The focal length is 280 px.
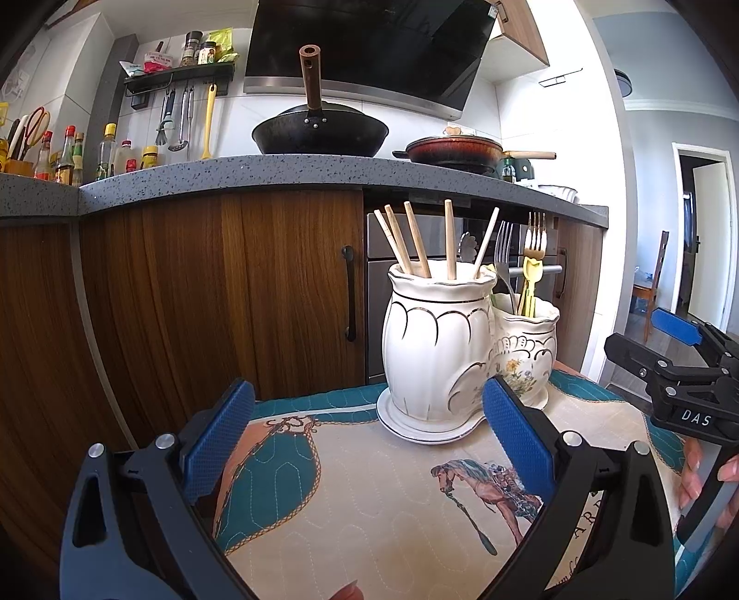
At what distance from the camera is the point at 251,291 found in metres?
0.389

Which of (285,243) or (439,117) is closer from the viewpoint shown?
(285,243)

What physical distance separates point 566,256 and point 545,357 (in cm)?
66.7

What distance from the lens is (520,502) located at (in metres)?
0.151

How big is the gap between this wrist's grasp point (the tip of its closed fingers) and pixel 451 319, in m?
0.085

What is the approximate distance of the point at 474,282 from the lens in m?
0.183

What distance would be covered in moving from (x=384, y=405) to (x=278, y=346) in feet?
0.751

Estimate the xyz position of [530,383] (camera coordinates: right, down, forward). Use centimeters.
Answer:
(14.7, 7.2, 21.5)

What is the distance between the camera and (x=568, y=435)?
0.062 metres

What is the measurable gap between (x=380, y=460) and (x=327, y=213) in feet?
1.100

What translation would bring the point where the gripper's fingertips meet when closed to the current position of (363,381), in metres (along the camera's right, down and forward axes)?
(-0.003, 0.107, 0.371)

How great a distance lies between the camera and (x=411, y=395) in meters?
0.212

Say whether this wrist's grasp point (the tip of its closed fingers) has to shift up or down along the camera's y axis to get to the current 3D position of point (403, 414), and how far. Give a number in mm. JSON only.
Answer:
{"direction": "down", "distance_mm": 62}

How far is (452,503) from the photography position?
0.164 meters

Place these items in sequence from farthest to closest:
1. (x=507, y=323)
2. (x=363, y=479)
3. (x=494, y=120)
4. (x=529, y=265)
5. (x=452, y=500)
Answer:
(x=494, y=120), (x=529, y=265), (x=507, y=323), (x=363, y=479), (x=452, y=500)

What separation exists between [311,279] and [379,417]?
245mm

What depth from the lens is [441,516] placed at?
0.154 m

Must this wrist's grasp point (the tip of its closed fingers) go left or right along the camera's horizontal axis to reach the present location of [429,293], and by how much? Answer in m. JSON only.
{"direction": "right", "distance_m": 0.043}

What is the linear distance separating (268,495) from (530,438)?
0.187 meters

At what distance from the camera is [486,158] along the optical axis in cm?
72.2

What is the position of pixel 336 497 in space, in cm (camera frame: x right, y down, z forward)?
(-2.2, 14.4, 17.4)

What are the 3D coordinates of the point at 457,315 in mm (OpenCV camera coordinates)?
(63, 8, 187)

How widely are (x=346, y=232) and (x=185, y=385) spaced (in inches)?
13.98

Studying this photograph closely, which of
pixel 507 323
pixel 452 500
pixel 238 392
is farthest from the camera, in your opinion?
pixel 507 323

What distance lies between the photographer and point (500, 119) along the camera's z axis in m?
1.146

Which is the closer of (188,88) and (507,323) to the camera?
(507,323)

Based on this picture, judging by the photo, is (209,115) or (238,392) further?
(209,115)
